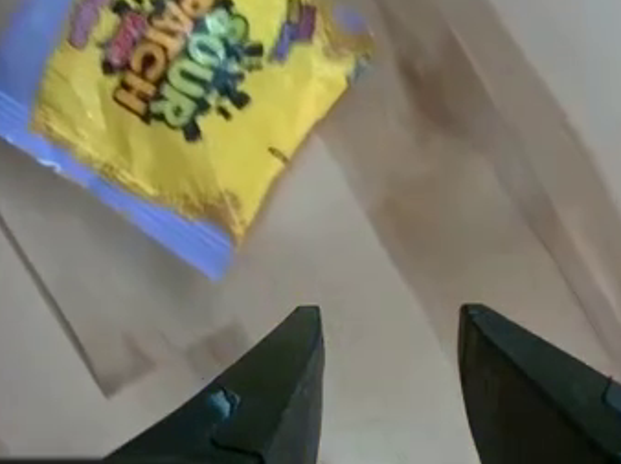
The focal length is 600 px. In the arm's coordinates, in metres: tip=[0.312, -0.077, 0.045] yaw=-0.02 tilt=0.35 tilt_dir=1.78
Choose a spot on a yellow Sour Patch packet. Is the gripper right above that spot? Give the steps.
Yellow Sour Patch packet: at (206, 59)
Where the gripper would land: (404, 304)
Gap right in the picture ≈ -0.050 m
Gap up in the picture ≈ 0.062 m
Picture right, in the arm's axes = (cos(yaw), sin(yaw)) = (cos(-0.02), sin(-0.02)) = (1.000, -0.020)
Picture up, in the arm's axes = (-sin(yaw), cos(yaw)) = (0.020, 1.000)
Move = gap right × picture right + gap up × picture up = -0.050 × (1.000, -0.020) + 0.062 × (0.020, 1.000) = (-0.049, 0.063) m
Goal = tip + move = (0.312, -0.077) + (-0.049, 0.063) = (0.263, -0.014) m
Length of the move = √((-0.049)² + 0.063²) = 0.080 m
Lined up (within 0.02 m)? 0.080 ≥ 0.02, so no
